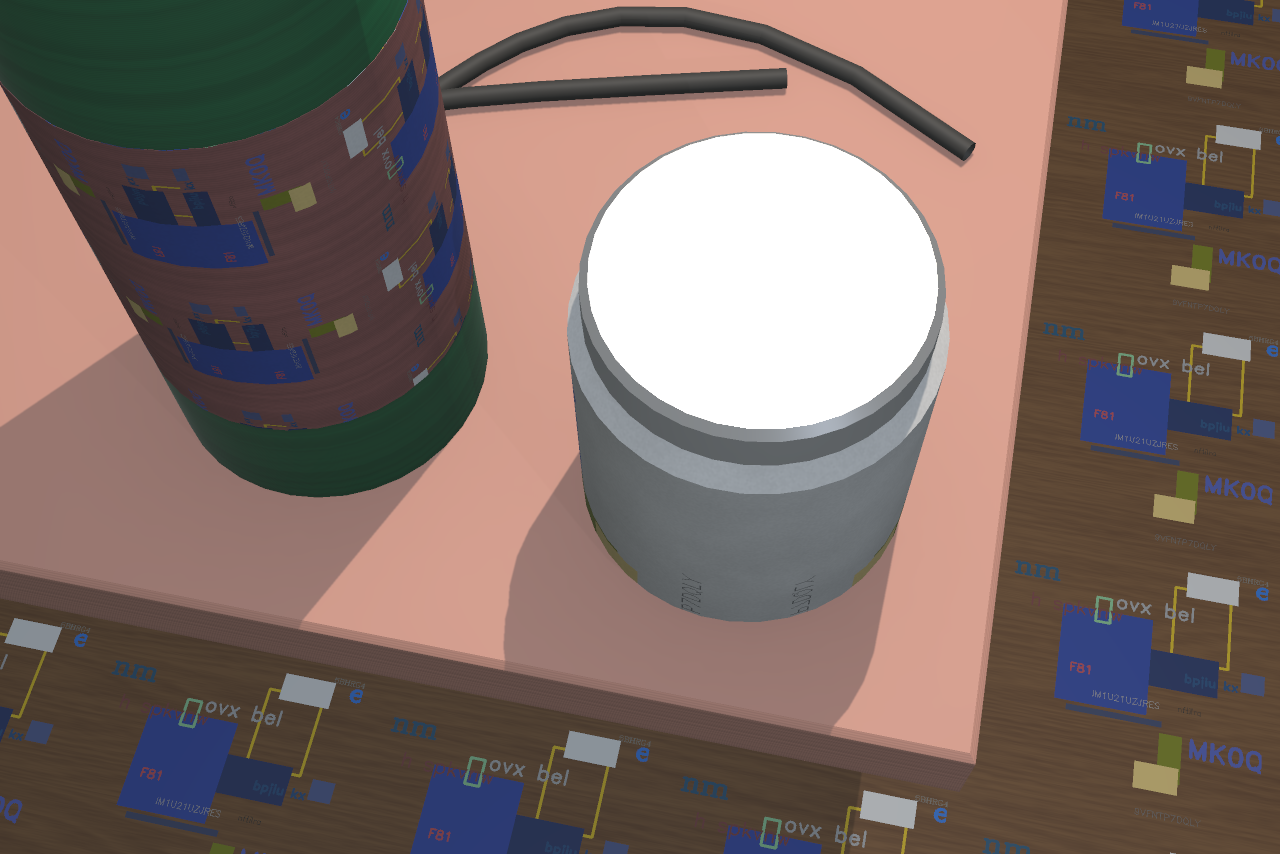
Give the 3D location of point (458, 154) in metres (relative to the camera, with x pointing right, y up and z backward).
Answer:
(-0.055, 0.083, -0.502)

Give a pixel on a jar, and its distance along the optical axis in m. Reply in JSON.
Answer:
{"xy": [754, 371], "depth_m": 0.347}

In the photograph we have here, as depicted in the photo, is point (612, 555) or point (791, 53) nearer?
point (612, 555)

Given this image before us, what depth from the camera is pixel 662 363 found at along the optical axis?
348 mm

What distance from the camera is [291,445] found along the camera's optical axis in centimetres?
42.1

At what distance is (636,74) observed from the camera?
515 millimetres

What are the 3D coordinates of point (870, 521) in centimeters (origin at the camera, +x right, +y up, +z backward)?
(5.5, -2.3, -39.2)

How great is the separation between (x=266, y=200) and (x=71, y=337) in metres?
0.170

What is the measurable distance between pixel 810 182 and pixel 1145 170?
1.051 metres

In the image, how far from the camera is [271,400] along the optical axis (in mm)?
400

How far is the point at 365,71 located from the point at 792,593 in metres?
0.169

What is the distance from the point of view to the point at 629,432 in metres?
0.361

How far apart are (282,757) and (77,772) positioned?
5.49 inches

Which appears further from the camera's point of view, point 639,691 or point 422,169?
point 639,691

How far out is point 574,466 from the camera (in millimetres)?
452

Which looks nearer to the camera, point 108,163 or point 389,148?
point 108,163

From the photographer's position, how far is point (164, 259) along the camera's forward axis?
0.348 meters

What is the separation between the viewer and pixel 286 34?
29.6cm
